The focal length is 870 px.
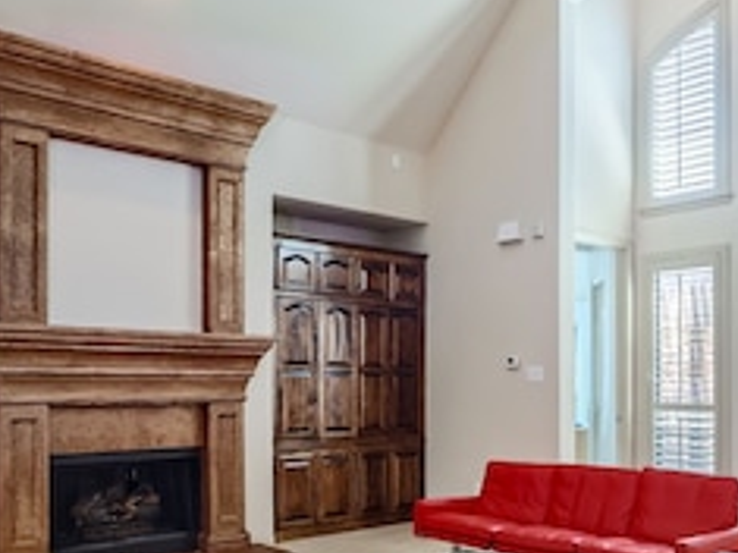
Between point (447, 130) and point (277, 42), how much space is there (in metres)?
1.92

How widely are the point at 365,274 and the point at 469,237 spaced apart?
976mm

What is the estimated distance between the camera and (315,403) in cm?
743

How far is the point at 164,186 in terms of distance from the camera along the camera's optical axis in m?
6.77

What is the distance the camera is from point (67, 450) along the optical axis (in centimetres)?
602

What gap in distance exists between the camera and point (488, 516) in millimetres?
5686

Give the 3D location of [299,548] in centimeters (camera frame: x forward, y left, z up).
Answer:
(684, 53, -219)

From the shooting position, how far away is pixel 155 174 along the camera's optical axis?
6737mm

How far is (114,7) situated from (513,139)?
3.13m

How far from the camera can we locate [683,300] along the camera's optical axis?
758 cm

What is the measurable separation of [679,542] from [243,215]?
13.9 ft

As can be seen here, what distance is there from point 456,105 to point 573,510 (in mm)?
4045

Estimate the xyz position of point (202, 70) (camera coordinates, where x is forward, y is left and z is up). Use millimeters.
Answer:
(6818, 1164, 1448)

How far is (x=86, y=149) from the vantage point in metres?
6.43

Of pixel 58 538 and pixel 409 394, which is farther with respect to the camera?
pixel 409 394

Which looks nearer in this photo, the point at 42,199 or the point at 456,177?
the point at 42,199

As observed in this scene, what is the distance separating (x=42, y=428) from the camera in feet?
19.2

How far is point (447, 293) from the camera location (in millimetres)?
7900

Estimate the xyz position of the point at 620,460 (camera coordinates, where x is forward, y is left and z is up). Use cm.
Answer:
(792, -241, -176)

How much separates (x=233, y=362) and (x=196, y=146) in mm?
1628
